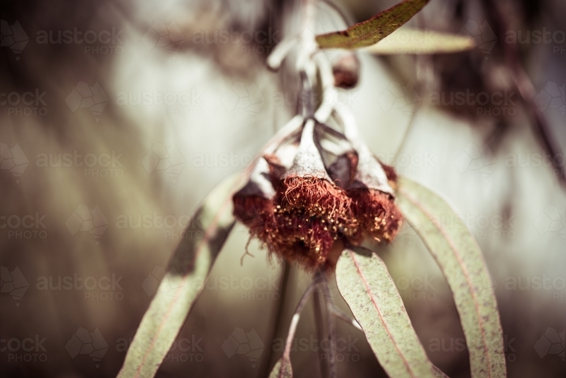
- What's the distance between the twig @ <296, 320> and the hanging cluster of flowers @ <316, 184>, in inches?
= 1.5
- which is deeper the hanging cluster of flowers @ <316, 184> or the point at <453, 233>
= point at <453, 233>
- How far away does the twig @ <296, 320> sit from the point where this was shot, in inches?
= 4.5
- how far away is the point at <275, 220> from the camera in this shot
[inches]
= 4.1
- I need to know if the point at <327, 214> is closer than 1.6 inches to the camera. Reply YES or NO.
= NO.
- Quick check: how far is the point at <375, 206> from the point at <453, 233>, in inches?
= 1.2
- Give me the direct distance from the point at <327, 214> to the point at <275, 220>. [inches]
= 0.5
